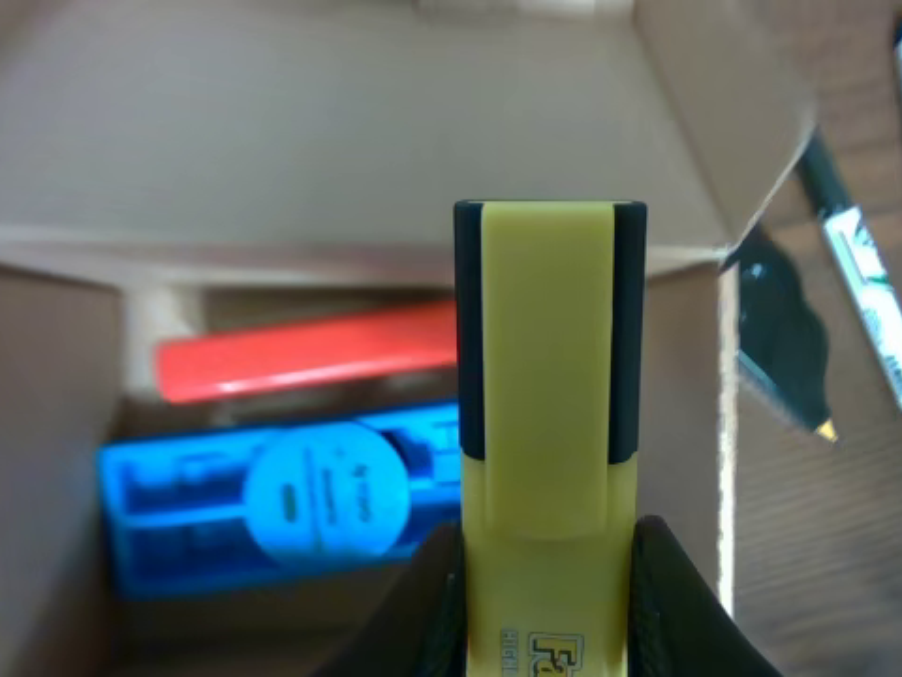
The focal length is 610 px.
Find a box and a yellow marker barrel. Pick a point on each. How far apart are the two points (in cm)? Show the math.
Box: at (196, 147), depth ≈ 14.9 cm
Yellow marker barrel: at (551, 254), depth ≈ 7.3 cm
Gap across the image ≈ 9.3 cm
Depth gap = 14.9 − 7.3 = 7.6 cm
Total distance = √(gap across the image² + depth gap²) = √(9.3² + 7.6²) = 12.0 cm
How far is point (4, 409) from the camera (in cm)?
15.7
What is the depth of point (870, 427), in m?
0.276
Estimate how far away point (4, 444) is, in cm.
15.7
